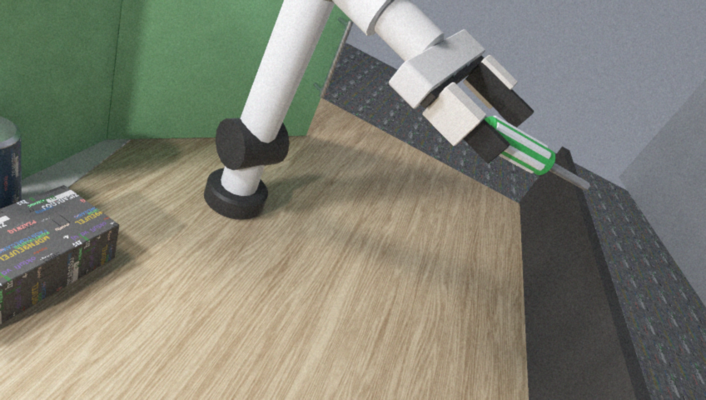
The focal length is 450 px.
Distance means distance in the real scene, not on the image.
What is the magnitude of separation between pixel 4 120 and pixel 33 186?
13.1cm

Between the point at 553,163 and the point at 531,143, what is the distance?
0.030 m

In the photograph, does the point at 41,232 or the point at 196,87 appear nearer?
the point at 41,232

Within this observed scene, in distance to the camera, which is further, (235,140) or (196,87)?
(196,87)

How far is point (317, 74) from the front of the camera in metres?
0.885

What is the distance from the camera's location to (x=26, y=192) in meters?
0.575

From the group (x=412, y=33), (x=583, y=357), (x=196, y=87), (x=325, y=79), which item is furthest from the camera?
(x=325, y=79)

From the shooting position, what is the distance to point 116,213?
60.9cm

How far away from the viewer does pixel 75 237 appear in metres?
0.484

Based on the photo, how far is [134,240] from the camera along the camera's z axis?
0.586m

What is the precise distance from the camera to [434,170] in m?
1.116

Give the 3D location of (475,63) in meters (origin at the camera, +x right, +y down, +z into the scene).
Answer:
(0.118, -0.131, 0.432)

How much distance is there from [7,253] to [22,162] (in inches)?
7.37

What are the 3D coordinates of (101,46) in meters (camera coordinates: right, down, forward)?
(-0.338, -0.206, 0.603)

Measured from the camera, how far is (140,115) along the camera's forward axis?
71.8 cm

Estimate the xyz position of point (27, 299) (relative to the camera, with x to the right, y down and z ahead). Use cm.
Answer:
(-32.9, 10.1, 45.5)

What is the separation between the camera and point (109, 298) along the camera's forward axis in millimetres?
509

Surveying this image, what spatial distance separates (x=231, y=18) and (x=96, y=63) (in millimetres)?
208

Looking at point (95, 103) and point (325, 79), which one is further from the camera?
point (325, 79)

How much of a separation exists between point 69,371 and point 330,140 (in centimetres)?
69.8

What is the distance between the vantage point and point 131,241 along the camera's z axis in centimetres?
58.3

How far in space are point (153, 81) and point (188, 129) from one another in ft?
0.378

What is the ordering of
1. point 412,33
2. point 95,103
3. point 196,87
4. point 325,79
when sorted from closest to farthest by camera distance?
1. point 412,33
2. point 95,103
3. point 196,87
4. point 325,79
